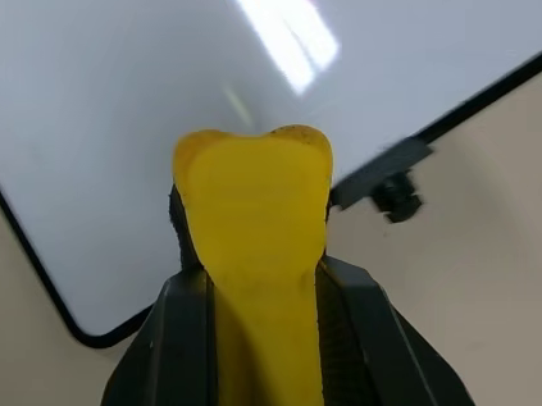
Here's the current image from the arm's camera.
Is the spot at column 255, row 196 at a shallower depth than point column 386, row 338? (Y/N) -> N
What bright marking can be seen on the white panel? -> There is a bright streak of reflected light on its glossy surface.
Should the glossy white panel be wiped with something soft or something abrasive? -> Soft
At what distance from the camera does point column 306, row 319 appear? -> Approx. 8.8 centimetres
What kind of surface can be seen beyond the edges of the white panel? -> A plain beige surface lies beyond the panel's edges.
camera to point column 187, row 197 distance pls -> Approx. 9.1 centimetres
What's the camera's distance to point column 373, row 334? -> Approx. 7.1 centimetres
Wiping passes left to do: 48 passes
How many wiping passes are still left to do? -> 48 passes
